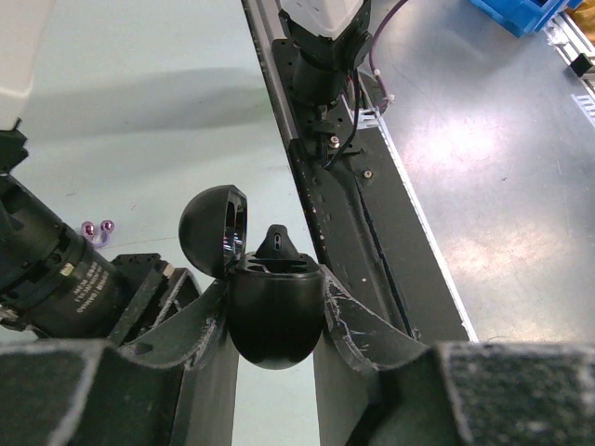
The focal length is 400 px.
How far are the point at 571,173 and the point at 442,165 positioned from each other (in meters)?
0.188

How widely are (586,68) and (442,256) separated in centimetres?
45.6

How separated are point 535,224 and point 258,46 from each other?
1.385 ft

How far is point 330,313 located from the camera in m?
0.097

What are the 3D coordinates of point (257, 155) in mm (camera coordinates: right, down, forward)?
(-47, -77, 458)

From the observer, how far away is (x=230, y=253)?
0.105 meters

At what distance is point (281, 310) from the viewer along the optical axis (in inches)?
3.53

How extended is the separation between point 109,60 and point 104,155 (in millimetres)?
145

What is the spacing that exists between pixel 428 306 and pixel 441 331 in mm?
26

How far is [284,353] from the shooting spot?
0.092 metres

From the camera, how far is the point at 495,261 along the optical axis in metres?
0.449

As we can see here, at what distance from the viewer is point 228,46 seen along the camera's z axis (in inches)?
21.03

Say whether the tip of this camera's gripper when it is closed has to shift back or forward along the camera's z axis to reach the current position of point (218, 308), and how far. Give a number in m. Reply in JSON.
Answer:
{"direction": "back", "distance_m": 0.048}

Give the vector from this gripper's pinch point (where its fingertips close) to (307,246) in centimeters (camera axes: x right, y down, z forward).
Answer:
(1.7, 0.5, 26.6)

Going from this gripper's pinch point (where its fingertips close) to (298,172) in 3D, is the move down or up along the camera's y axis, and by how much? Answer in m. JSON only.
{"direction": "up", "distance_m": 0.077}

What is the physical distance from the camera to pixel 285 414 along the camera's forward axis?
337mm

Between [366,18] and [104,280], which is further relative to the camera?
[366,18]

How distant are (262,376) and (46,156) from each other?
1.027ft

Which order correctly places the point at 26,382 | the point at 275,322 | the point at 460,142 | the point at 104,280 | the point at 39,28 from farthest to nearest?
the point at 460,142, the point at 104,280, the point at 39,28, the point at 275,322, the point at 26,382

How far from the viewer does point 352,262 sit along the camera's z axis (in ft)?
1.358

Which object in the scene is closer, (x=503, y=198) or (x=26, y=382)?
(x=26, y=382)

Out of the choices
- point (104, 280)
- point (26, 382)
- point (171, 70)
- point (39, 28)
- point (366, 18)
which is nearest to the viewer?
point (26, 382)

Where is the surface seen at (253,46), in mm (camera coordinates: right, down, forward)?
(-61, -241, 544)

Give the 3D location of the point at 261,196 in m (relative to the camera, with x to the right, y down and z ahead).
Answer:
(-0.039, -0.029, 0.433)

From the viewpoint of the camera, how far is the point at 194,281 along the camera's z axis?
0.969ft

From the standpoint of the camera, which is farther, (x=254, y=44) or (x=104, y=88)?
(x=254, y=44)

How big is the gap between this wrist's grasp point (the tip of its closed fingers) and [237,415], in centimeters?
23.3
